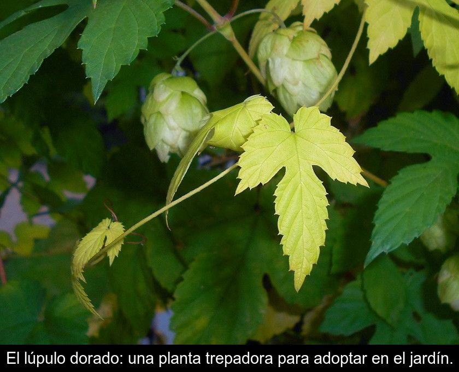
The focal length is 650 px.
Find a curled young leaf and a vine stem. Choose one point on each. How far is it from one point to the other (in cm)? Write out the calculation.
Curled young leaf: pixel (90, 251), depth ≈ 25.0 cm
Vine stem: pixel (159, 212), depth ≈ 23.5 cm
Gap in the image plane ≈ 3.2 cm
Depth gap = 25.0 - 23.5 = 1.5 cm
Distance = √(gap in the image plane² + depth gap²) = √(3.2² + 1.5²) = 3.5 cm
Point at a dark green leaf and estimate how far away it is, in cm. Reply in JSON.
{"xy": [223, 288], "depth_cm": 38.4}
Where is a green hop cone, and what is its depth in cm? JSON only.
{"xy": [297, 67], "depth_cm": 26.2}
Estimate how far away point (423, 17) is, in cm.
26.2
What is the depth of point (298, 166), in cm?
23.1
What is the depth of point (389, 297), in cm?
37.0
